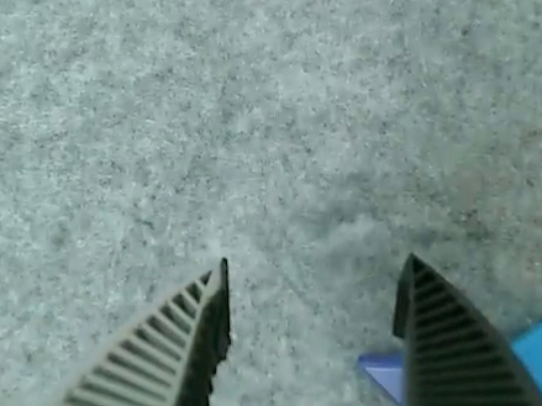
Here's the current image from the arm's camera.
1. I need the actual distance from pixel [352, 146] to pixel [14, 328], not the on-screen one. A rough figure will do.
~0.13m
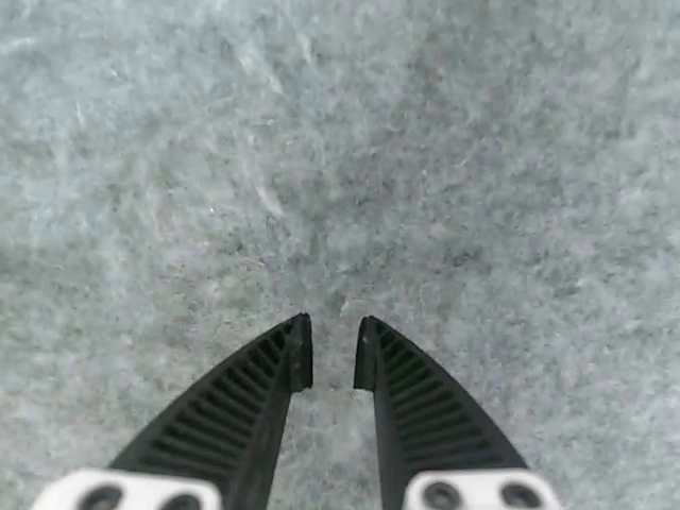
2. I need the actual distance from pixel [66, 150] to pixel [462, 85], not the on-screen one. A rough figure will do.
~0.11m
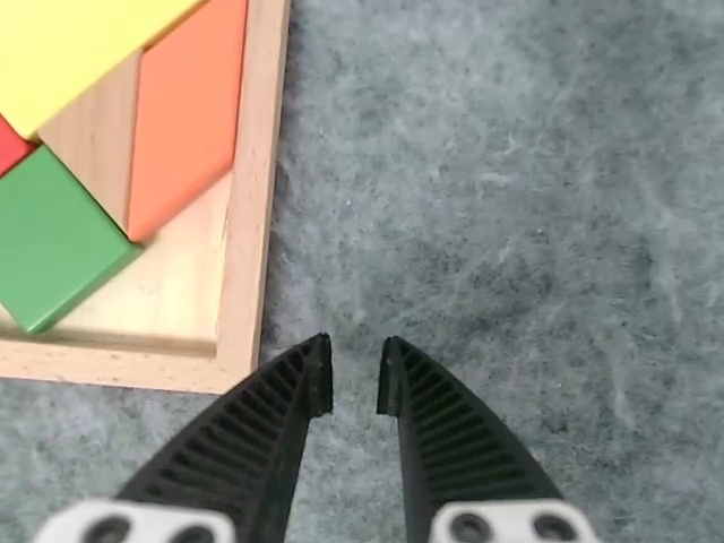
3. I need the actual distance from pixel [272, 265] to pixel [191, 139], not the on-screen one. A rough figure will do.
~0.04m
